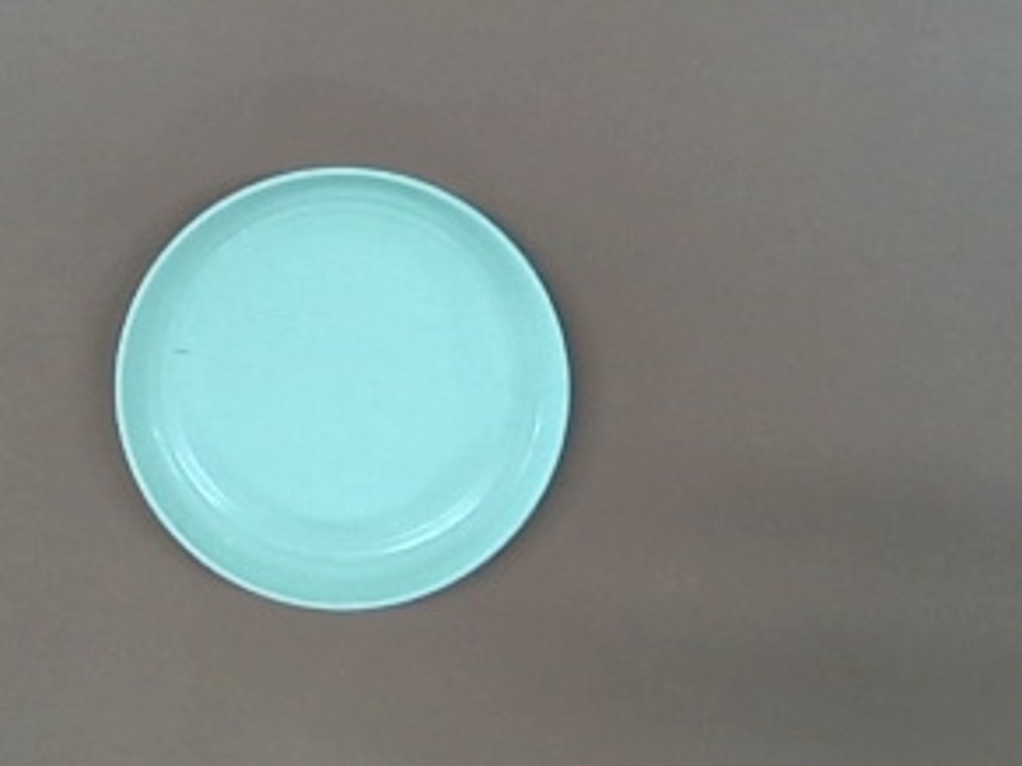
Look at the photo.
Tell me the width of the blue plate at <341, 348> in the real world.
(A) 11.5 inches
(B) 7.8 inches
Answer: (B) 7.8 inches
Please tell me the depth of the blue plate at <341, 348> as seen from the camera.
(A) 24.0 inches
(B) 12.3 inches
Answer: (A) 24.0 inches
